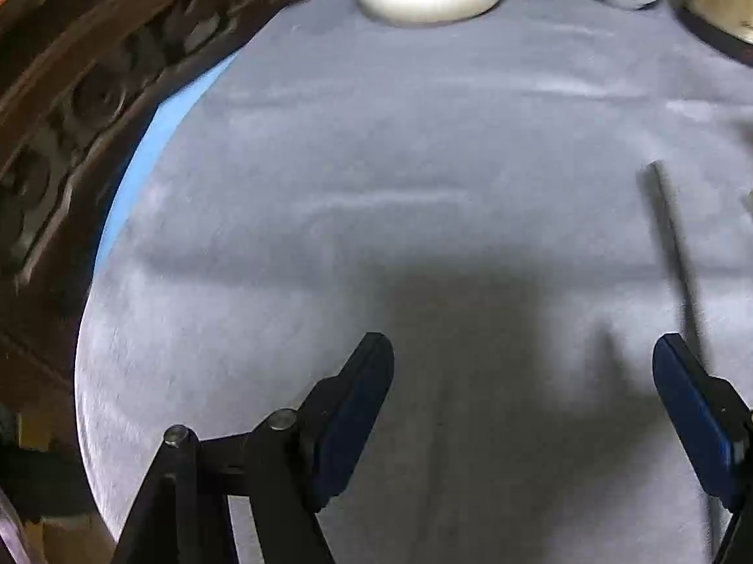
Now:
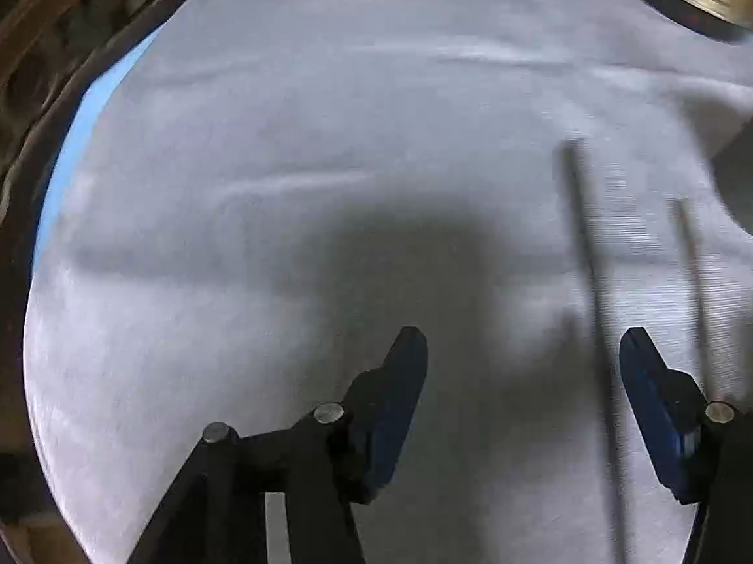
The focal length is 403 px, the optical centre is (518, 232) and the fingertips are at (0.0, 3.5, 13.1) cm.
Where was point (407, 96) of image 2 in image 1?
[492, 126]
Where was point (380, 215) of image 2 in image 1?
[472, 229]
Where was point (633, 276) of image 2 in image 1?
[715, 287]
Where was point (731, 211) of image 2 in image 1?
out of view
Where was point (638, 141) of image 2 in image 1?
[709, 166]
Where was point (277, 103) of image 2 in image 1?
[362, 128]
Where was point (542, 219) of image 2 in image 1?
[631, 236]
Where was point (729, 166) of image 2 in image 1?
out of view
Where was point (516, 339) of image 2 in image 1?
[595, 346]
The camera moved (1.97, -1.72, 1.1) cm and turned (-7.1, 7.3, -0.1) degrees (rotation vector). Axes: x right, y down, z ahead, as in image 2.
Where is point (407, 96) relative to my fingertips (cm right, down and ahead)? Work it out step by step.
Same point in image 1: (492, 126)
Lens distortion: too large to triangulate
Depth: about 22.3 cm
Right of the camera: about -6.6 cm
Down from the camera: about -8.1 cm
Offset = (right, down, depth) - fingertips = (-6.6, -8.1, 22.3) - (0.0, 3.5, 13.1) = (-6.6, -11.6, 9.2) cm
Would the fingertips close on that exact spot? no
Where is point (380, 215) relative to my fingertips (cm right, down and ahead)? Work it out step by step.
Same point in image 1: (472, 229)
Lens distortion: too large to triangulate
Depth: about 18.2 cm
Right of the camera: about -6.6 cm
Down from the camera: about -0.8 cm
Offset = (right, down, depth) - fingertips = (-6.6, -0.8, 18.2) - (0.0, 3.5, 13.1) = (-6.6, -4.3, 5.1) cm
Would the fingertips close on that exact spot? no
